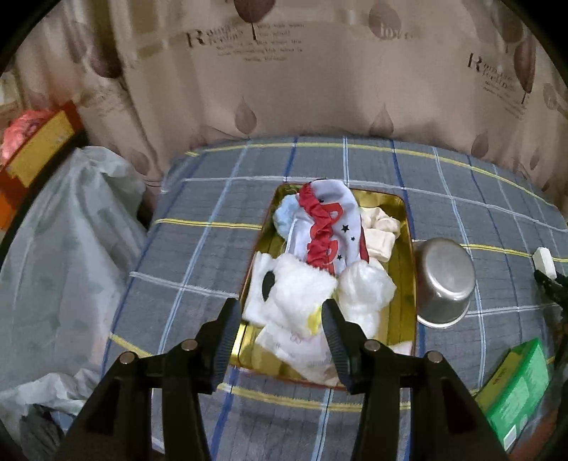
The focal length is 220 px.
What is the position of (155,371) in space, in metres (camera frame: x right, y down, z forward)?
(-0.048, 0.049, 0.064)

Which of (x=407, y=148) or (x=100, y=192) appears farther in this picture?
(x=100, y=192)

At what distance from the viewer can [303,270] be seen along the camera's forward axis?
18.7 cm

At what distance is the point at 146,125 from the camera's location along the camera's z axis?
13.66 inches

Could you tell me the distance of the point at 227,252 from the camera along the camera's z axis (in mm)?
300

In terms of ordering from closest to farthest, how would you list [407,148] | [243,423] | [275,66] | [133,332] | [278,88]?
[243,423], [133,332], [275,66], [278,88], [407,148]

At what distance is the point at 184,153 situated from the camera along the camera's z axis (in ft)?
1.553

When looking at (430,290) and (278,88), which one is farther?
(278,88)

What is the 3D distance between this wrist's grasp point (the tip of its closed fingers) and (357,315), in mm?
91

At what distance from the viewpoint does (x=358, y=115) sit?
1.188 feet

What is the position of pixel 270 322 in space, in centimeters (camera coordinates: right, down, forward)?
(-1.0, 7.9, 21.0)

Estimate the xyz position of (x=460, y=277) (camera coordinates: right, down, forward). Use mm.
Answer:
(212, 39, 191)

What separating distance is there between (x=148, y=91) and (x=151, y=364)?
0.472 m

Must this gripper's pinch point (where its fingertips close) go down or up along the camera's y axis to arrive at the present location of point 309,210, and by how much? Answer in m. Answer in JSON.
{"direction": "up", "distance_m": 0.073}

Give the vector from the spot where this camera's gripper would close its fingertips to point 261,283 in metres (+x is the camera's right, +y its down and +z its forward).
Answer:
(-0.020, 0.007, 0.099)

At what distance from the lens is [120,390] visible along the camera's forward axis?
45mm

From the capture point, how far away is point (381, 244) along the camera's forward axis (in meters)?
0.223

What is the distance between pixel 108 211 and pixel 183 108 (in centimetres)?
42.8

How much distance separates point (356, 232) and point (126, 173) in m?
0.731

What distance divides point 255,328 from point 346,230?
0.147 meters

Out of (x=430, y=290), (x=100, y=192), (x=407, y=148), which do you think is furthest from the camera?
(x=100, y=192)

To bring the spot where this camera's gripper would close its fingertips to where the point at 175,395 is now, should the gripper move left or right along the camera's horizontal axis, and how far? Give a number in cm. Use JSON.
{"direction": "left", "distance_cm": 3.2}

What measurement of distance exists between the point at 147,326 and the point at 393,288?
0.987 feet

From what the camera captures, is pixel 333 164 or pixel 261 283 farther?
pixel 333 164

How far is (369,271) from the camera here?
171mm

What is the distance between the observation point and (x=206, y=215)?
0.346 meters
